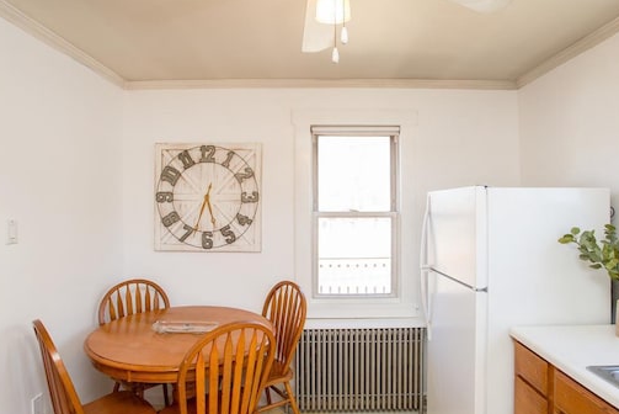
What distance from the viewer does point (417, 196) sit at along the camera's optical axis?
2.82m

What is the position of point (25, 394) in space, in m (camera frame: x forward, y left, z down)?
(1.93, 1.39, 0.92)

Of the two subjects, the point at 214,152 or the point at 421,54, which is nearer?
the point at 421,54

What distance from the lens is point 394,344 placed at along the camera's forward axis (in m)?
2.70

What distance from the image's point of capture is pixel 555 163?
7.86ft

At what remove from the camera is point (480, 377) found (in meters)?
1.84

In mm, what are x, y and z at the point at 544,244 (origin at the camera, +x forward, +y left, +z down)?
(1834, -1140, 181)

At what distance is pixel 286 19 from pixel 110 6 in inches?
31.8

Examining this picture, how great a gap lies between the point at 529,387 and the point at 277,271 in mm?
1703

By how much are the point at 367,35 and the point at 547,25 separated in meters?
0.91

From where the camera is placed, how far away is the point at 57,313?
2.18m

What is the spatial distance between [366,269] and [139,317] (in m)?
1.59

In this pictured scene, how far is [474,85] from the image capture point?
280cm

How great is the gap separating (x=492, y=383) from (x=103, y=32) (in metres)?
2.66

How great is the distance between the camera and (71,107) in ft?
7.58

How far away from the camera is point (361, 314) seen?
281cm

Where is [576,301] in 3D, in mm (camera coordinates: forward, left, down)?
(1848, -1306, 459)

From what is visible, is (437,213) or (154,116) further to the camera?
(154,116)

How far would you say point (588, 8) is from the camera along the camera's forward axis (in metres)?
1.75

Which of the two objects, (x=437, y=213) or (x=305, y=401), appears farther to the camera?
(x=305, y=401)

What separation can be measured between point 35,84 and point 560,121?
300 cm
